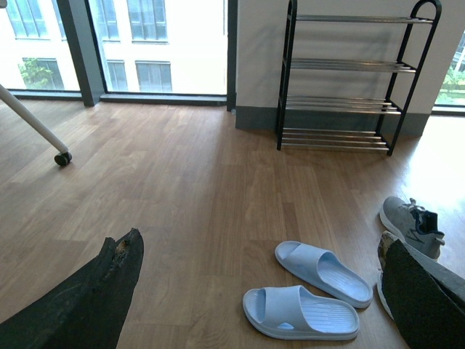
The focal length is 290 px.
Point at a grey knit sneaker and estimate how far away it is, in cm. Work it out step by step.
Pixel: (414, 225)
Opposite edges: (382, 203), (444, 243)
Size in the image = √((444 - 382)² + (243 - 203)²) = 74 px
Real size ≈ 19.9 cm
Distance = focal length · real size / size in the image = 290 · 19.9 / 74 = 78.0 cm
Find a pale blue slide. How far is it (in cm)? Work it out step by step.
Pixel: (315, 265)
Opposite edges: (317, 286), (334, 254)
Size in the image = √((334 - 317)² + (286 - 254)²) = 36 px
Real size ≈ 8.9 cm
Distance = focal length · real size / size in the image = 290 · 8.9 / 36 = 71.7 cm
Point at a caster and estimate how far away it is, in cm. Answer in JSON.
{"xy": [62, 159], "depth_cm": 116.0}
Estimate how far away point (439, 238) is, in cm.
71.1
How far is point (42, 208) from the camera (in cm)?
92.5
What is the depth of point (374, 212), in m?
0.909
